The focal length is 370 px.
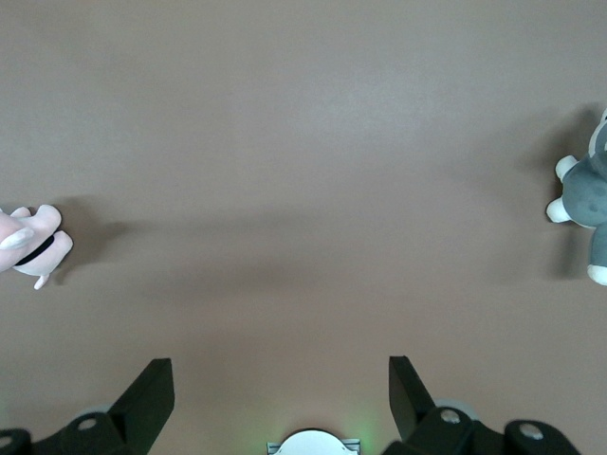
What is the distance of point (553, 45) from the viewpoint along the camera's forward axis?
57.4cm

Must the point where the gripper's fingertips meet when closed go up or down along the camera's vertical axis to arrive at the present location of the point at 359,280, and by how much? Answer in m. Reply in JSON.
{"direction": "down", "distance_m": 0.032}

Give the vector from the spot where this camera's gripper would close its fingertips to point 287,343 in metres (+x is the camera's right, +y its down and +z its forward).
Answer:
(-0.023, 0.155, 0.523)

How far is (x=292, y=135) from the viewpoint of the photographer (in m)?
0.613

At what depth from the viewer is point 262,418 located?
2.363ft

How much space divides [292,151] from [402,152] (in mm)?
184

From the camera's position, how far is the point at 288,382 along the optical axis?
0.703 m

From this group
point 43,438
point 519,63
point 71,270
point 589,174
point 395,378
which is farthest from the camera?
point 43,438

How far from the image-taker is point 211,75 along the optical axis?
0.597 meters

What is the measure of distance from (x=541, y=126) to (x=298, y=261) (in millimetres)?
463

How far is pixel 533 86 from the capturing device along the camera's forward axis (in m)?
0.587

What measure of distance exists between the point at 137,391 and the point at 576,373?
0.825m

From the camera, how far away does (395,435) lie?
72.0 centimetres

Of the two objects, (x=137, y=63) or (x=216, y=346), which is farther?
(x=216, y=346)

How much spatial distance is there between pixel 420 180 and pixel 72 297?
666 mm

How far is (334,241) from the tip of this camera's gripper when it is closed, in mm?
488

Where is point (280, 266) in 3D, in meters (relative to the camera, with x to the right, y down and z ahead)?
(-0.046, 0.068, 0.658)

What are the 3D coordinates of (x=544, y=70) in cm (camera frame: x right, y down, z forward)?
(38.3, -25.4, 58.1)

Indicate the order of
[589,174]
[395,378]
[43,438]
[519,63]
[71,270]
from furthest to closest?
1. [43,438]
2. [71,270]
3. [519,63]
4. [589,174]
5. [395,378]

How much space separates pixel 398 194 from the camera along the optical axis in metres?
0.627

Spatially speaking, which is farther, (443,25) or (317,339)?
(317,339)

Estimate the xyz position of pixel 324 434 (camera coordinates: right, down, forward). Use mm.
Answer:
(37, 403, 714)

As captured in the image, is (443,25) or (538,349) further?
(538,349)

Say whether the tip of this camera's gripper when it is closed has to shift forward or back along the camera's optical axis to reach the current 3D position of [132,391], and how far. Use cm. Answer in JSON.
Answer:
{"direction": "back", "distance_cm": 4.3}

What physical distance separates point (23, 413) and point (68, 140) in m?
0.555

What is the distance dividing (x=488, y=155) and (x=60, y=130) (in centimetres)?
72.7

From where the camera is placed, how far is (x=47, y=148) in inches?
24.64
